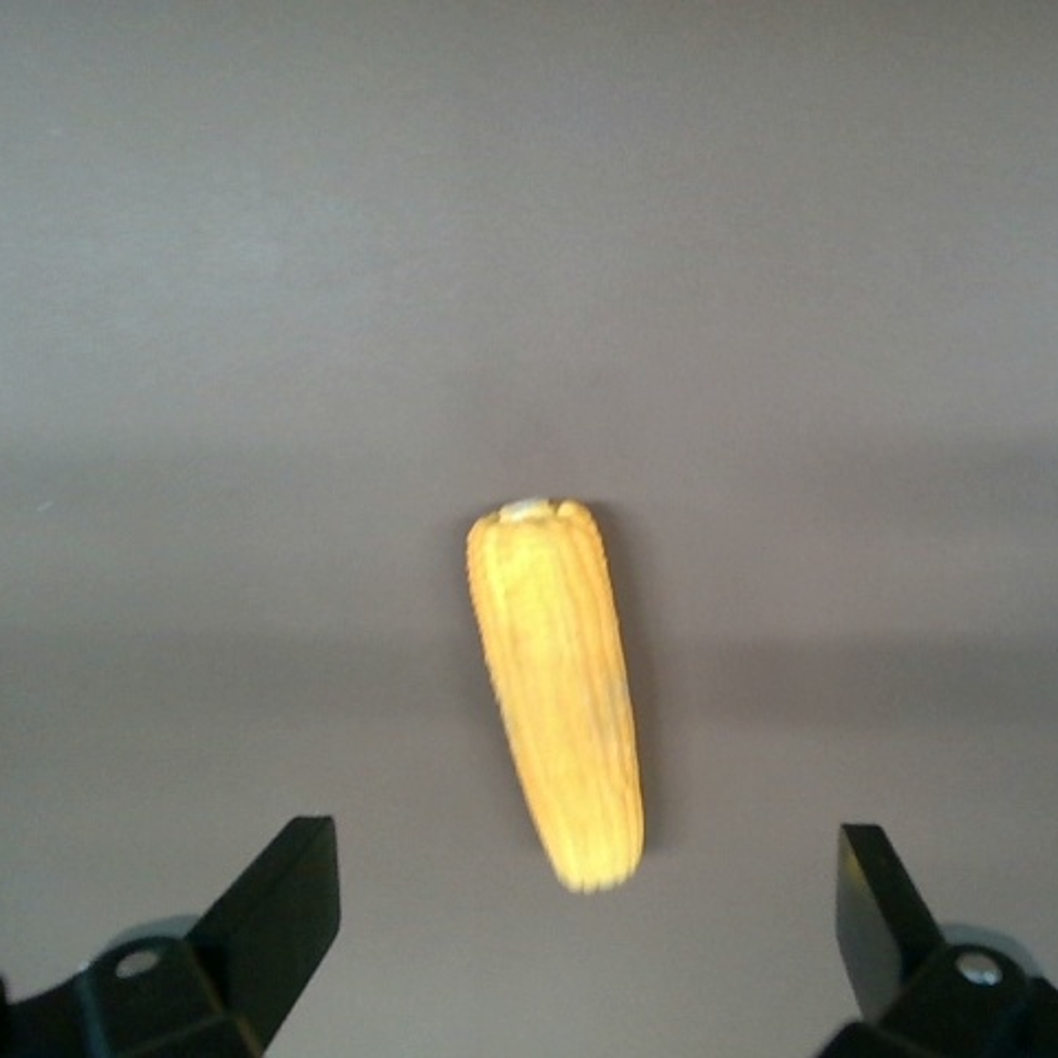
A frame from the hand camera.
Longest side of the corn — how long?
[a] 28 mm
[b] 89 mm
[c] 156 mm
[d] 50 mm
c
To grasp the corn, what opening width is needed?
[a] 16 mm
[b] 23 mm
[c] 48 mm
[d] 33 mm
c
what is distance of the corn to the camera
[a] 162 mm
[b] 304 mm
b
